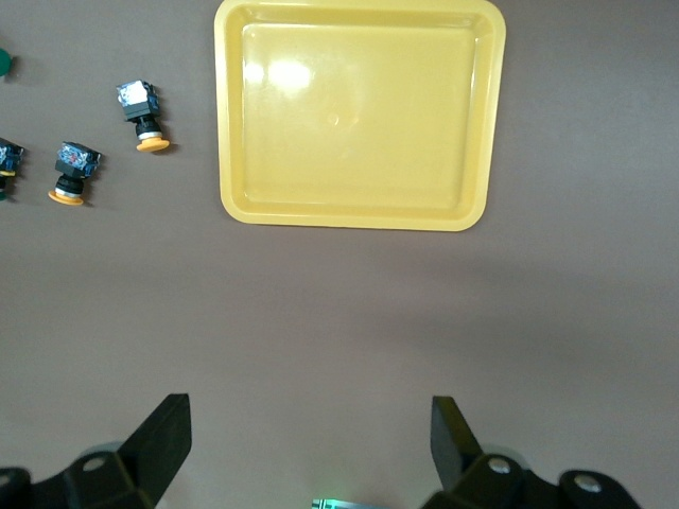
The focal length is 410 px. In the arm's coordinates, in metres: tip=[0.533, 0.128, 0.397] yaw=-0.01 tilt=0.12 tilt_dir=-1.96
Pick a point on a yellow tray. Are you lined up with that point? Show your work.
Yellow tray: pixel (358, 216)
Where the gripper would land: (344, 233)
Gap right in the picture ≈ 0.019 m
Gap up in the picture ≈ 0.025 m
Picture right, in the arm's axes = (cos(yaw), sin(yaw)) = (cos(-0.01), sin(-0.01)) = (1.000, -0.010)
Picture up, in the arm's axes = (-sin(yaw), cos(yaw)) = (0.010, 1.000)
Move = gap right * picture right + gap up * picture up = 0.019 * (1.000, -0.010) + 0.025 * (0.010, 1.000) = (0.019, 0.025) m
New position = tip + move = (0.533, 0.128) + (0.019, 0.025) = (0.552, 0.153) m
Distance to move = sqrt(0.019^2 + 0.025^2) = 0.031 m
Lined up (within 0.02 m)? 0.031 >= 0.02, so no
